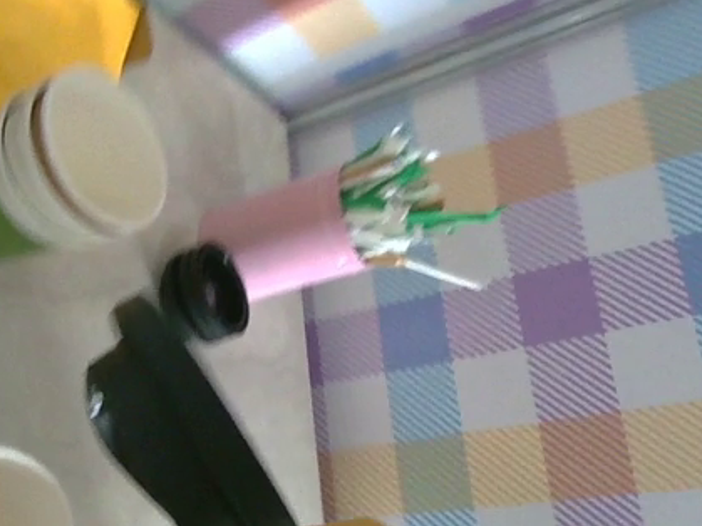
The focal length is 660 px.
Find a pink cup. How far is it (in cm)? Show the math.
Location: (283, 235)
Edges: (265, 193), (293, 290)
Size in the image = √((293 - 265)² + (290 - 193)²) = 101 px
Actual size ≈ 9.8 cm
Distance = focal length · actual size / size in the image = 660 · 9.8 / 101 = 64.0 cm
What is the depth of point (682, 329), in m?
0.696
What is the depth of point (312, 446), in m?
0.787
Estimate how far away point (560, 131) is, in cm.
78.8
